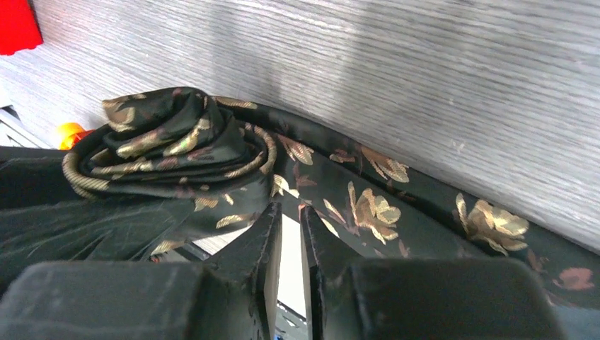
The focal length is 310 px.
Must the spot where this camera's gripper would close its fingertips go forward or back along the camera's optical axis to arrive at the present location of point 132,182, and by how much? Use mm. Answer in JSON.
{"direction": "back", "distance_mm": 32}

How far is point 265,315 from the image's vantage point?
81 millimetres

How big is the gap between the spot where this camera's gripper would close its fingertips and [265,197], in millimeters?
18

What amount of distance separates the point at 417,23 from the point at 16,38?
29.8 centimetres

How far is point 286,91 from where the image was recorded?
149 millimetres

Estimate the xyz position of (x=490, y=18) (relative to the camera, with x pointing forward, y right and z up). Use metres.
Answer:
(0.094, 0.060, 0.048)

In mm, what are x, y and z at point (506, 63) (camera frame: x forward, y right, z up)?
(97, 67, 35)

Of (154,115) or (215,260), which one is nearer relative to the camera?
(215,260)

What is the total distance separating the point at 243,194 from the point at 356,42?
0.084 meters

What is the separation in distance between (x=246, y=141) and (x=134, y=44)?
0.111m

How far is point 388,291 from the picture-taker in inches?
1.28

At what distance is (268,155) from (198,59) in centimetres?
7.1

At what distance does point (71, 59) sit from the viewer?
0.808 ft

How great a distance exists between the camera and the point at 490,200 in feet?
0.402

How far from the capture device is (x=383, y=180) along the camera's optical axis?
0.138 m

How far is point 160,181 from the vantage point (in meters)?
0.123

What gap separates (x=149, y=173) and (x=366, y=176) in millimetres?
93

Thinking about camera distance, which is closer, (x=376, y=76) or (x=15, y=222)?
(x=15, y=222)

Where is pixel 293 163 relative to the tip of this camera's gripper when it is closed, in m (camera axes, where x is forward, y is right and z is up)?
(0.006, 0.002, 0.023)

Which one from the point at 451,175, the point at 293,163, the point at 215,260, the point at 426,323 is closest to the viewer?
the point at 426,323

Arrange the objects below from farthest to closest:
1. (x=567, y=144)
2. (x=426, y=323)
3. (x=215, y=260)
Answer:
(x=567, y=144) → (x=215, y=260) → (x=426, y=323)

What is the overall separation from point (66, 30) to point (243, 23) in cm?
17.5

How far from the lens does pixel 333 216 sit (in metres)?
0.157

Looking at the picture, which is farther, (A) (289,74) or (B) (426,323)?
(A) (289,74)

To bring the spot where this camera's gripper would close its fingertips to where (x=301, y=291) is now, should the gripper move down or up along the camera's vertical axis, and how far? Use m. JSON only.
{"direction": "down", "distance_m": 0.074}

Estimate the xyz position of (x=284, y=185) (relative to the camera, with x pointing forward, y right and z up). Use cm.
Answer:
(16.7, -0.6, -0.7)

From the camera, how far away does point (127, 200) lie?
11.8cm
